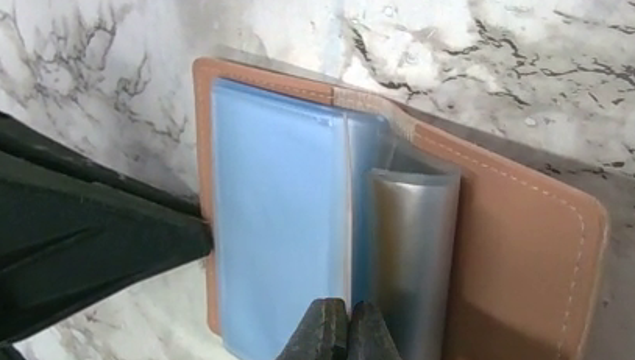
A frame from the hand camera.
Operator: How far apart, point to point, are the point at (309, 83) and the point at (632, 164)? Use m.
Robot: 0.094 m
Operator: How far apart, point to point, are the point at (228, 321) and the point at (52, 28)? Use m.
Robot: 0.165 m
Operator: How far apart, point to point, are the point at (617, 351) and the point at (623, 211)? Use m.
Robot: 0.033 m
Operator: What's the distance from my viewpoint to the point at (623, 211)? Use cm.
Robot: 13.9 cm
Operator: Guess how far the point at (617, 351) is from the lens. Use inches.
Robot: 5.7 in
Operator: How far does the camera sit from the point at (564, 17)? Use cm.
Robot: 14.3 cm
